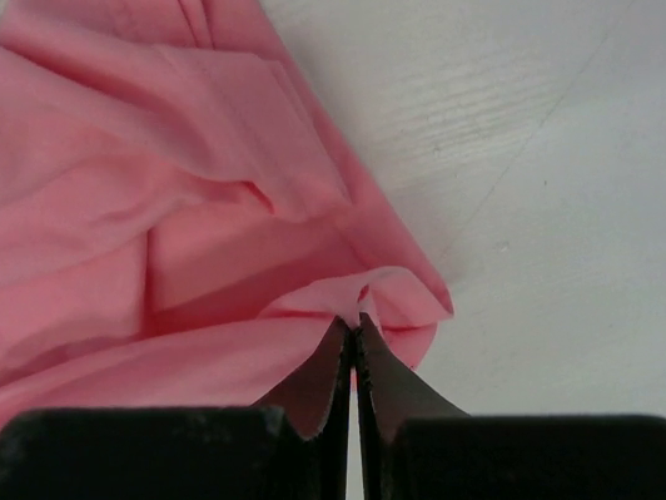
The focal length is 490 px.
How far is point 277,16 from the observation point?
164 mm

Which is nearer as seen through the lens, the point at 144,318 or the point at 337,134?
the point at 337,134

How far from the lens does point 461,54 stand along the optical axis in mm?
170

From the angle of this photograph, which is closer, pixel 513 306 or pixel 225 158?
pixel 225 158

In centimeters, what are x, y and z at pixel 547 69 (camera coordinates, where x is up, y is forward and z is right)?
(6.5, 17.2, 7.7)

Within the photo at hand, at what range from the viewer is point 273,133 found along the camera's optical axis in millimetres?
171

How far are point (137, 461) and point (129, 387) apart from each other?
0.688 ft

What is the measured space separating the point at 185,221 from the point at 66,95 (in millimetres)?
64

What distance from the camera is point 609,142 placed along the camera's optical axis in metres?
0.186

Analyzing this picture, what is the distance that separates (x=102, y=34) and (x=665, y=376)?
29.9 centimetres

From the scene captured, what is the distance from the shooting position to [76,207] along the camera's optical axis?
0.192 m

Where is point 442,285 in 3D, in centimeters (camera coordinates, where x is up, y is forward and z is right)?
(-1.5, 21.0, 4.7)

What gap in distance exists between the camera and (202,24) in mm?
161

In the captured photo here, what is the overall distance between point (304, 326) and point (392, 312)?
3.7 cm

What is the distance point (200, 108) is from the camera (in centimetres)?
16.2

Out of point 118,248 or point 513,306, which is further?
point 513,306

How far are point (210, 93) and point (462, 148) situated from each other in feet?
0.308

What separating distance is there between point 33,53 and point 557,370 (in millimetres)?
259

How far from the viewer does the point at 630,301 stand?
226 millimetres

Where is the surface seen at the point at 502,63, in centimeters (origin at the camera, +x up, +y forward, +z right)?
(6.6, 17.2, 6.0)

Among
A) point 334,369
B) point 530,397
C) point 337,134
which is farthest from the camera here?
point 530,397

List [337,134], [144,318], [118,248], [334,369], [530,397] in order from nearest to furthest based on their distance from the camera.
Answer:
[334,369], [337,134], [118,248], [144,318], [530,397]

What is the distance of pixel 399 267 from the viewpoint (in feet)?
0.635
